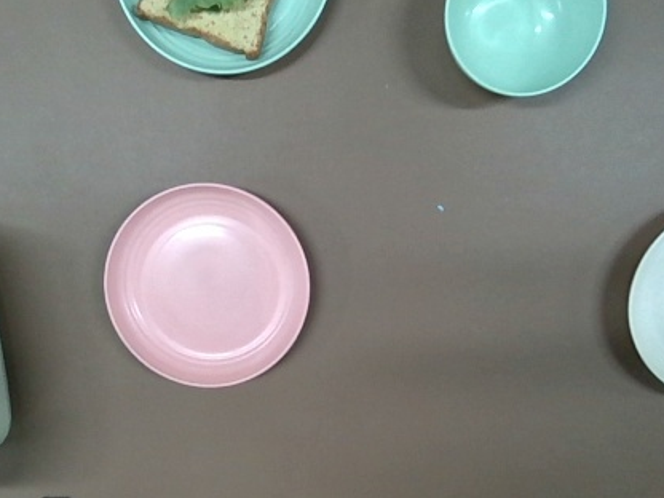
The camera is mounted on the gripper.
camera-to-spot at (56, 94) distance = 59 cm.
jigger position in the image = Not visible.
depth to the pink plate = 61 cm.
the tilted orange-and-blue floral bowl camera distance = Not in frame.
